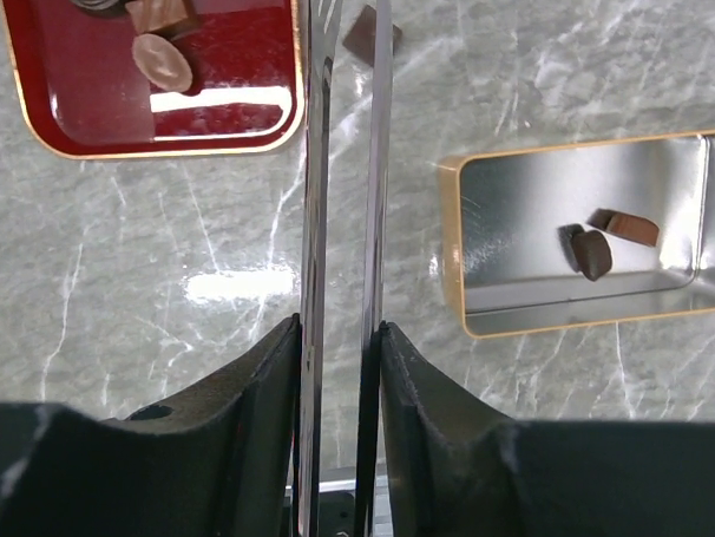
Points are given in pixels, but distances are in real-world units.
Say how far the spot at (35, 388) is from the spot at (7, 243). 0.111 m
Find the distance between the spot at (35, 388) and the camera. 0.343 m
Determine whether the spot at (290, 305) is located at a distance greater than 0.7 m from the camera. No
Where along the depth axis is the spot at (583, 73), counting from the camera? 0.305 m
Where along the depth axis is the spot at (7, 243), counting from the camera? 0.315 m
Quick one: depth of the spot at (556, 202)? 0.323 m
